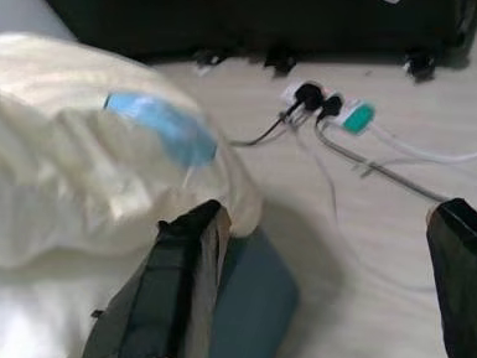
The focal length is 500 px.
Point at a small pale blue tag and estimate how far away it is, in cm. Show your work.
Pixel: (190, 144)
Opposite edges: (125, 92), (212, 160)
Size in the image = √((212 − 125)² + (160 − 92)²) = 110 px
Real size ≈ 8.1 cm
Distance = focal length × real size / size in the image = 500 × 8.1 / 110 = 36.8 cm
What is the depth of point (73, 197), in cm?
26.2
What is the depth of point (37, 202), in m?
0.254
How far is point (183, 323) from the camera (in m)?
0.068
